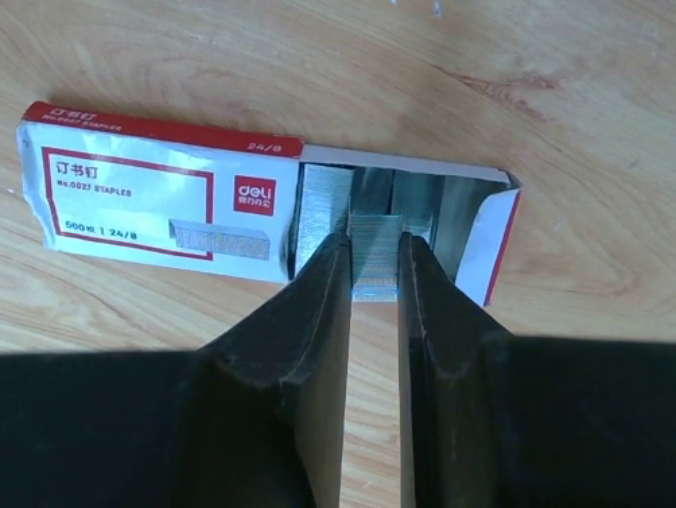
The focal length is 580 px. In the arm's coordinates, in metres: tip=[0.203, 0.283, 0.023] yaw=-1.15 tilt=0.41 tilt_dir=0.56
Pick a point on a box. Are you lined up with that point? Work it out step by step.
Box: pixel (173, 194)
Spot straight below the gripper: (352, 228)
Offset right in the image ≈ -0.043 m
Offset up in the image ≈ 0.017 m
Image right, in the arm's axes = (cos(yaw), sin(yaw)) = (cos(-1.15), sin(-1.15)) = (0.408, -0.913)
Image up, in the arm's axes = (-sin(yaw), cos(yaw)) = (0.913, 0.408)
Move = offset right × image right + offset up × image up = -0.043 × (0.408, -0.913) + 0.017 × (0.913, 0.408) = (-0.002, 0.046) m
New position = tip + move = (0.203, 0.283) + (-0.002, 0.046) = (0.201, 0.329) m
Distance to move = √((-0.002)² + 0.046²) = 0.046 m
Lined up (within 0.02 m)? 0.046 ≥ 0.02, so no
